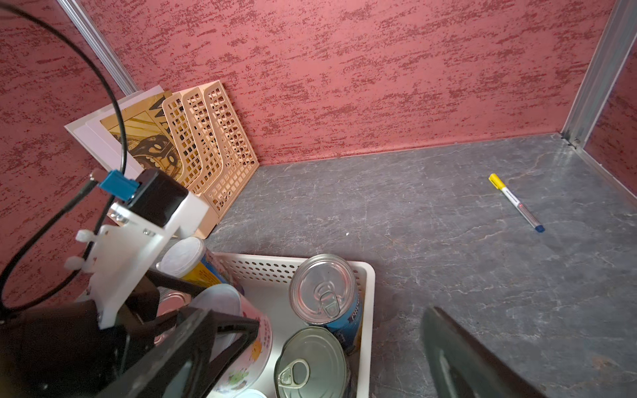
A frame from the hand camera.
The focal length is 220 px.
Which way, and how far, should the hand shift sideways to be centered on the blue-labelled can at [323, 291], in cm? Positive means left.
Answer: -1.0
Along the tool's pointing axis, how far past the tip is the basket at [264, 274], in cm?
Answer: 23.9
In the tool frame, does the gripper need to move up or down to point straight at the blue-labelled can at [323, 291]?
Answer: down
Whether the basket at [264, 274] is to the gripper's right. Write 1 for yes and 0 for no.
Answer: 0
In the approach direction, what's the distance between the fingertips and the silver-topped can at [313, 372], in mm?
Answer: 61
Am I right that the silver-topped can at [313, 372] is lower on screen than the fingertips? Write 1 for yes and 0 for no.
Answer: 1
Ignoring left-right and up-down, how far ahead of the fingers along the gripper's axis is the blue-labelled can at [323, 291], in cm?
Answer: 13.4
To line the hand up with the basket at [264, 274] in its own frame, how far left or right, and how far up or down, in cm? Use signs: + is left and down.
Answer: 9.3, 21.3
